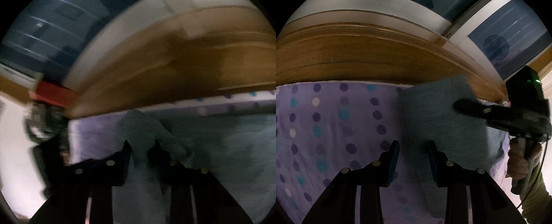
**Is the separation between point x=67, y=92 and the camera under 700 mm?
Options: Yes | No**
Yes

